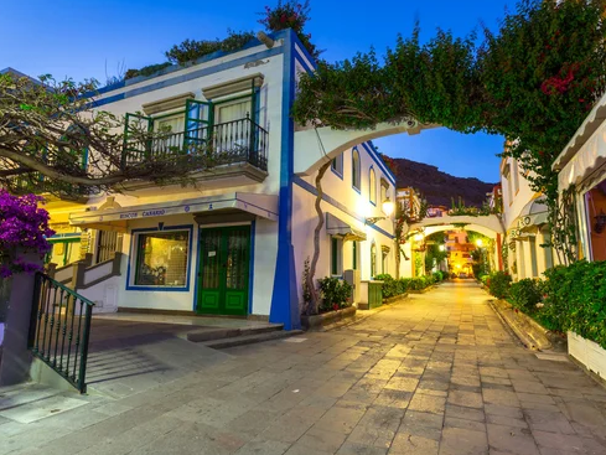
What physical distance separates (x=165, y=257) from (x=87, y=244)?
12.9 feet

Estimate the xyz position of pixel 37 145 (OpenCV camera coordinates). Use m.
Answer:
(-3.89, -1.20, 5.24)

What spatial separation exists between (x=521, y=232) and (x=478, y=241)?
1845 cm

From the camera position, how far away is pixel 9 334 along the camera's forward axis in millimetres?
4105

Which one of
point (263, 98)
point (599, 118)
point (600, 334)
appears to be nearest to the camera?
point (600, 334)

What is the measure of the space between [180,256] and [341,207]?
17.1 feet

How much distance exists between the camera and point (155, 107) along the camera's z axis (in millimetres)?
10451

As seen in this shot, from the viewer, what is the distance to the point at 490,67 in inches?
255

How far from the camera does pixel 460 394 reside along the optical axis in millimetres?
3669

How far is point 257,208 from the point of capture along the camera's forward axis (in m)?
7.47

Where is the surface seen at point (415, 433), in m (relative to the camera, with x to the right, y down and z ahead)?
(0.94, 1.71, 2.78)

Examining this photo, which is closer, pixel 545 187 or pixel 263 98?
pixel 545 187

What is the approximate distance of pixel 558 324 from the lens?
5640 millimetres

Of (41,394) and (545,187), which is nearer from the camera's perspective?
(41,394)

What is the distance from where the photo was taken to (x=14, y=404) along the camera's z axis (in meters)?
3.55

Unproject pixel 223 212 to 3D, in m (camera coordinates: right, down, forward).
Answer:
(-1.99, -0.38, 8.77)

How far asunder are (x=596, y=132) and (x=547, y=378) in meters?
3.21

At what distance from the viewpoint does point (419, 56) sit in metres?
7.03

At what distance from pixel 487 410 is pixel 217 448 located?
2.53m

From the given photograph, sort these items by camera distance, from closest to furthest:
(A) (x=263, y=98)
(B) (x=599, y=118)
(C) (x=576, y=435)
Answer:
(C) (x=576, y=435), (B) (x=599, y=118), (A) (x=263, y=98)

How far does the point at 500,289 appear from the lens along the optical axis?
531 inches

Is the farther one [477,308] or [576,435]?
[477,308]

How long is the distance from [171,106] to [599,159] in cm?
1008
